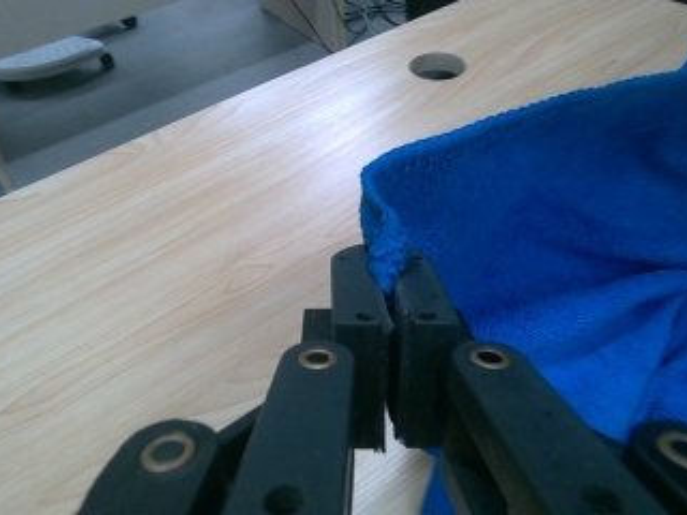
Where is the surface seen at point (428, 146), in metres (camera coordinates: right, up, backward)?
(0.020, 0.026, -0.112)

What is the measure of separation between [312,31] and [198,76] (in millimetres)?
440

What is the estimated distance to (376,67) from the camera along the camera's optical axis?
0.417m

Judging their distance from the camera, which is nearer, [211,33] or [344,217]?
[344,217]

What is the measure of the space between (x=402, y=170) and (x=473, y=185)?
0.027 meters

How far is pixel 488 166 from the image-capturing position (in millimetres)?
125

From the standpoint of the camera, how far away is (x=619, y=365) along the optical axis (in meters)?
0.185

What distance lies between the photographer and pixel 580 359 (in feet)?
0.611

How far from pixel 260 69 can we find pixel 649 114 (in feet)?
5.305

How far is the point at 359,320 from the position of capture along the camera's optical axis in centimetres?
7.9

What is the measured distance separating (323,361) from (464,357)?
2.1cm

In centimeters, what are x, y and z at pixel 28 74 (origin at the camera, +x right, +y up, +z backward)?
(-105.7, 61.7, -152.1)

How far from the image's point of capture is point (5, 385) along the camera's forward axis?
0.235 m

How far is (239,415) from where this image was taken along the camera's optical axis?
21.9cm

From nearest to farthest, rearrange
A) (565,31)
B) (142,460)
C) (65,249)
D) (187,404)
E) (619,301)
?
(142,460) < (619,301) < (187,404) < (65,249) < (565,31)

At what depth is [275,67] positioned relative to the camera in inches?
62.49

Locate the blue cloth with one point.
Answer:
(602, 247)

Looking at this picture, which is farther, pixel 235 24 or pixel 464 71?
pixel 235 24
